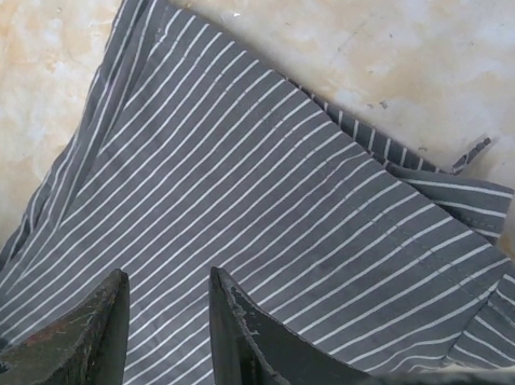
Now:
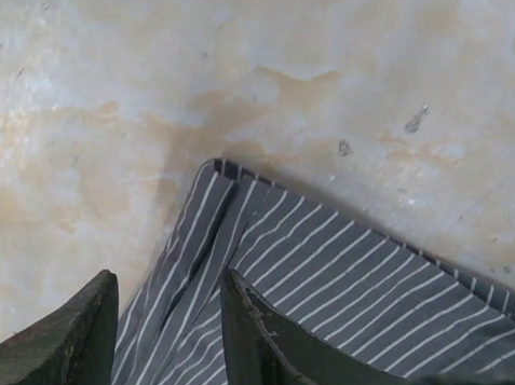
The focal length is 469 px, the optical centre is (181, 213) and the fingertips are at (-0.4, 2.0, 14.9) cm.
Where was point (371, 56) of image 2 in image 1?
out of view
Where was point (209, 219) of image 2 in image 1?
[124, 32]
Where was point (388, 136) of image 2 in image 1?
out of view
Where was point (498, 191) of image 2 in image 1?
[371, 21]
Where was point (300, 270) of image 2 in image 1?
[195, 90]
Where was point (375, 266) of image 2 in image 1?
[261, 96]
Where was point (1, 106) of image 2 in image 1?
out of view
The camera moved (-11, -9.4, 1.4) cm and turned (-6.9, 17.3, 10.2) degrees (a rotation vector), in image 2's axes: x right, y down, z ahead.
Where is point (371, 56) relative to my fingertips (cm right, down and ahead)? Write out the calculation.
Same point in image 1: out of view, so can't triangulate
Depth by eye: about 15.6 cm
Right of the camera = (x - centre x) * depth / focal length = (371 - 181) * 15.6 / 469 = 6.3 cm
Down from the camera = (y - centre y) * depth / focal length = (56 - 213) * 15.6 / 469 = -5.2 cm
Offset = (right, down, depth) - fingertips = (6.3, -5.2, 15.6) - (-0.4, 2.0, 14.9) = (6.7, -7.2, 0.7) cm
Between the fingers? no
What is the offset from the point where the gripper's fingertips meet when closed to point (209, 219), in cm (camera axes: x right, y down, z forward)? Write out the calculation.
Same point in image 1: (124, 32)
Lens distortion: small
Without the rotation = (124, 32) rotated by (6.9, -17.3, -10.2) degrees = (-82, -30)
Shift in x = -82 - 209 = -291 px
Pixels from centre = -82 - 181 = -263 px
Depth = (focal length * move right - pixels from centre * move ahead) / shift = (469 * (-11) - (-263) * 1.4) / (-291) = (-5159 - (-368.2)) / (-291) = -4790.8 / (-291) = 16.5 cm
Right of the camera = (x - centre x) * depth / focal length = (209 - 181) * 16.5 / 469 = 1.0 cm
Down from the camera = (y - centre y) * depth / focal length = (219 - 213) * 16.5 / 469 = 0.2 cm
Offset = (right, down, depth) - fingertips = (1.0, 0.2, 16.5) - (-0.4, 2.0, 14.9) = (1.4, -1.8, 1.6) cm
Between the fingers? no
